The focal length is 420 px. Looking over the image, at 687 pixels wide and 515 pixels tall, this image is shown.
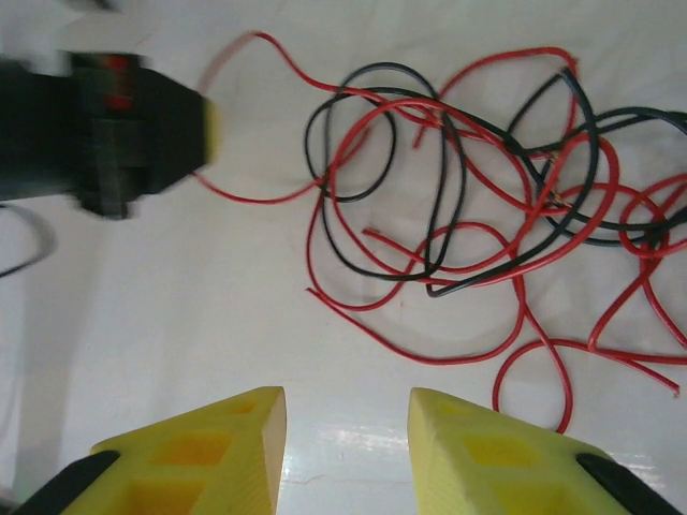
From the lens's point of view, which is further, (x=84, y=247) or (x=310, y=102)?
(x=84, y=247)

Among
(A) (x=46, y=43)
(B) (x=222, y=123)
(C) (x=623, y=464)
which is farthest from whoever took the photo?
(A) (x=46, y=43)

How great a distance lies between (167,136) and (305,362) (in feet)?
0.514

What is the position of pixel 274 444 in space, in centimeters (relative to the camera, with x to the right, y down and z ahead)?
(-1.3, 3.7, 8.2)

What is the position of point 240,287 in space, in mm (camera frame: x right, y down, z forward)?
(-71, 21, 297)

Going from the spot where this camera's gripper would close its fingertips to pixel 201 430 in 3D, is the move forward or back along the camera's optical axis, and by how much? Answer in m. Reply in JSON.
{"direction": "back", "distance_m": 0.022}

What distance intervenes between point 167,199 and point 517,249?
258 mm

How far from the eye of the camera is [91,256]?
1.235ft

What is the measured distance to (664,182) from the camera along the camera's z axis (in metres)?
0.182

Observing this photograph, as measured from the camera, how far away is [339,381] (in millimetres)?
261

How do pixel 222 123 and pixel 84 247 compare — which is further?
pixel 84 247

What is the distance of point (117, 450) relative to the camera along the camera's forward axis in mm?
65

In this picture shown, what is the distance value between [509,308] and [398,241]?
0.069m

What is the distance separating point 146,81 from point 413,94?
0.447ft

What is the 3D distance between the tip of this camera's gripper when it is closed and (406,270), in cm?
15.2

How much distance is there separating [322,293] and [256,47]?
17.6 centimetres

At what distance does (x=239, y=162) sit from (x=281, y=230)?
60 millimetres

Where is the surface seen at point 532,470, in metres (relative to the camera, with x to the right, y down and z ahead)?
(0.028, 0.031, 0.061)

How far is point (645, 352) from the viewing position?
18.9 centimetres

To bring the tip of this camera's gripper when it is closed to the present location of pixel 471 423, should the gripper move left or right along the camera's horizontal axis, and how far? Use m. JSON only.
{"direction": "right", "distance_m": 0.022}

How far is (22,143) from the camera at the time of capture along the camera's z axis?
159 mm

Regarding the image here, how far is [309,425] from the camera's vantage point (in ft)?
0.889

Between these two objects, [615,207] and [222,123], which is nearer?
[615,207]

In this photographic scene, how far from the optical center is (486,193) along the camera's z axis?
22.1 cm

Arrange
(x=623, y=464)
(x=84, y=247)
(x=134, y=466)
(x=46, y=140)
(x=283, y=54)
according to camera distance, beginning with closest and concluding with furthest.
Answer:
(x=134, y=466) → (x=46, y=140) → (x=623, y=464) → (x=283, y=54) → (x=84, y=247)

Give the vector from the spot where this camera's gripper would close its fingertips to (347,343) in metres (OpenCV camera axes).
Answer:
(0.002, 0.019, 0.165)

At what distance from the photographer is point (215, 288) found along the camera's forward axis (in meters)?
0.308
